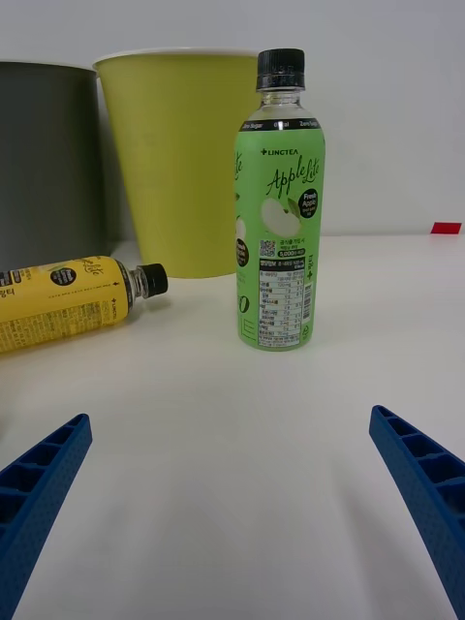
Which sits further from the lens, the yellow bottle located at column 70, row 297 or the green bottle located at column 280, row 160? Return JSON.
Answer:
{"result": "yellow bottle"}
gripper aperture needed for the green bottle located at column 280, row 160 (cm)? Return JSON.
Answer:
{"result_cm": 5.8}
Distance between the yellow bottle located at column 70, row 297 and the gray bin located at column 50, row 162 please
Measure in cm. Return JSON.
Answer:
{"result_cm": 20.5}
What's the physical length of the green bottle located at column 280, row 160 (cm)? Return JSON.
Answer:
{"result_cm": 20.4}
